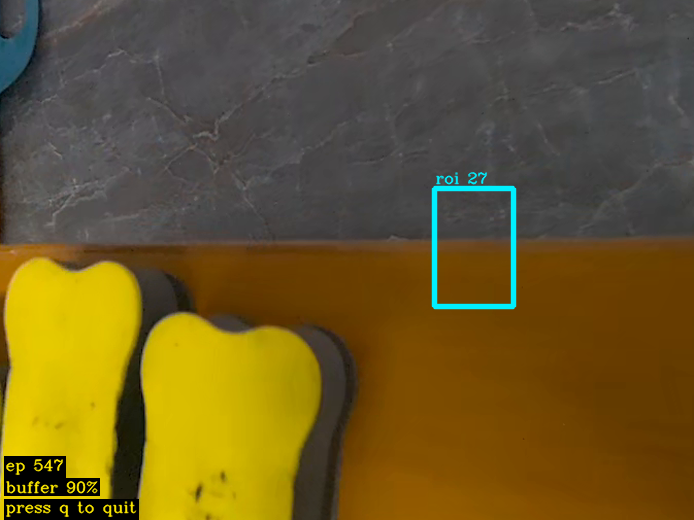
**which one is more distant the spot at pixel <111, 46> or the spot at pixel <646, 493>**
The spot at pixel <111, 46>

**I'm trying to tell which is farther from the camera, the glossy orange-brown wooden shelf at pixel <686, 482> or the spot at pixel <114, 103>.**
The spot at pixel <114, 103>

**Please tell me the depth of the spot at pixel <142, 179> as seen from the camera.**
0.334 m

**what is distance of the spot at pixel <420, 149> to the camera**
0.291 m

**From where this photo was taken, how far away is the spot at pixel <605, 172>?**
0.269 m

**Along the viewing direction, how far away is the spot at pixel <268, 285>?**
0.151 m

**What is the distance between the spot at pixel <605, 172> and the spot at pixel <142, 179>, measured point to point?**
0.205 m

